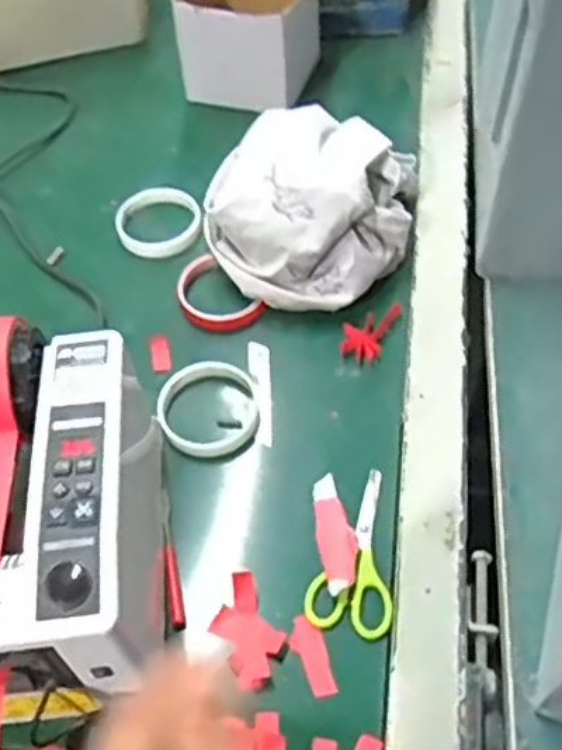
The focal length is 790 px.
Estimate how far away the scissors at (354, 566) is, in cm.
58.6
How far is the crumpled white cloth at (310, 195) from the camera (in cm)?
74.0
